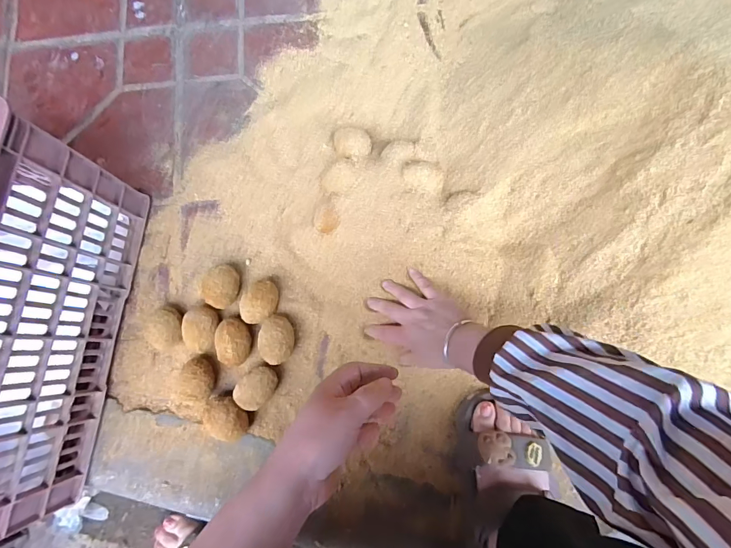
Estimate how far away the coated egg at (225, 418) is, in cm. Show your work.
Edge pixels: (201, 418), (249, 418)
Physical size ≈ 6.4 cm
Size in the image = 249 − 201 = 48 px
Focal length ≈ 400 px
Distance = focal length × physical size / size in the image = 400 × 6.4 / 48 = 53.3 cm
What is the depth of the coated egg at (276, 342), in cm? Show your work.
Edge pixels: (275, 314), (275, 365)
Physical size ≈ 7.2 cm
Size in the image = 365 − 314 = 51 px
Distance = focal length × physical size / size in the image = 400 × 7.2 / 51 = 56.5 cm
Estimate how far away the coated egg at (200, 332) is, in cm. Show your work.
Edge pixels: (201, 305), (201, 353)
Physical size ≈ 6.8 cm
Size in the image = 353 − 305 = 48 px
Distance = focal length × physical size / size in the image = 400 × 6.8 / 48 = 56.7 cm
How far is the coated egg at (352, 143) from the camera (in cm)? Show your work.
Edge pixels: (332, 142), (372, 142)
Physical size ≈ 5.8 cm
Size in the image = 372 − 332 = 40 px
Distance = focal length × physical size / size in the image = 400 × 5.8 / 40 = 58.0 cm
